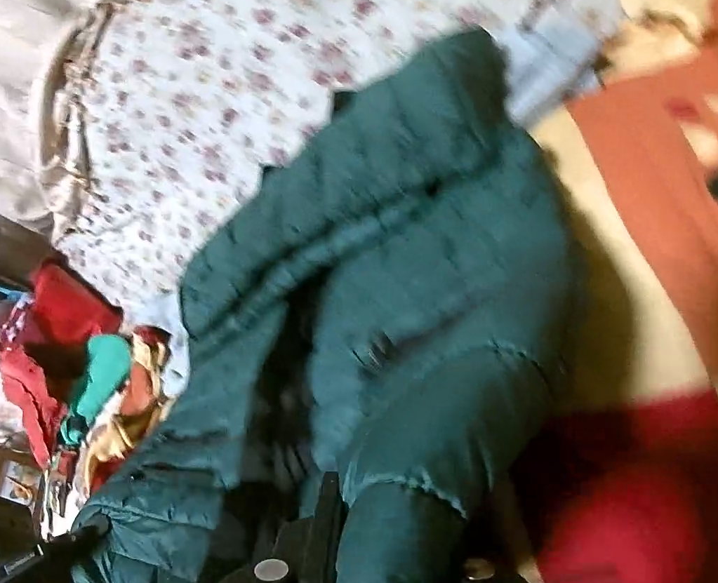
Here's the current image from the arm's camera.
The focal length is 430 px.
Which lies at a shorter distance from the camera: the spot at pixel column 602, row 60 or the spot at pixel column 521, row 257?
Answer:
spot at pixel column 521, row 257
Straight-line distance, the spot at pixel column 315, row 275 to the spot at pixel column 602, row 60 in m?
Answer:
0.366
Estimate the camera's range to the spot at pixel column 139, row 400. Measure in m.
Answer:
0.693
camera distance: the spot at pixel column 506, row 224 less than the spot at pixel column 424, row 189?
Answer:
yes
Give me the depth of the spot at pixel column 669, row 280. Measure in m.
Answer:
0.175
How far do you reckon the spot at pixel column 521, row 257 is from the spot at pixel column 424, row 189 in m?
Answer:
0.135
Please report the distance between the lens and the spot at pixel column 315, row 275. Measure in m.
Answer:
0.377
